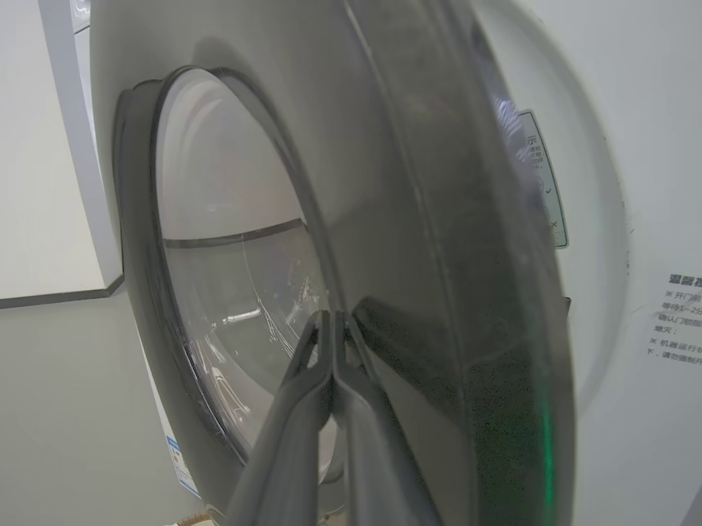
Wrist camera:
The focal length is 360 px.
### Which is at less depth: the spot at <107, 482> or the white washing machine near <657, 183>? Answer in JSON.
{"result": "white washing machine near <657, 183>"}

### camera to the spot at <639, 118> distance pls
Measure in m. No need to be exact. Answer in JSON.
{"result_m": 0.16}

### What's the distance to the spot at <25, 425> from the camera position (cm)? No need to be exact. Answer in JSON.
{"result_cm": 72}

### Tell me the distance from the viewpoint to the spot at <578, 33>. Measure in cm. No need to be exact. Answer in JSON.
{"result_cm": 16}

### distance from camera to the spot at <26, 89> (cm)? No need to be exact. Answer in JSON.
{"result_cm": 108}

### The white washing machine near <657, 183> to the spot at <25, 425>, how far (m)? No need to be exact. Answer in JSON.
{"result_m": 1.10}

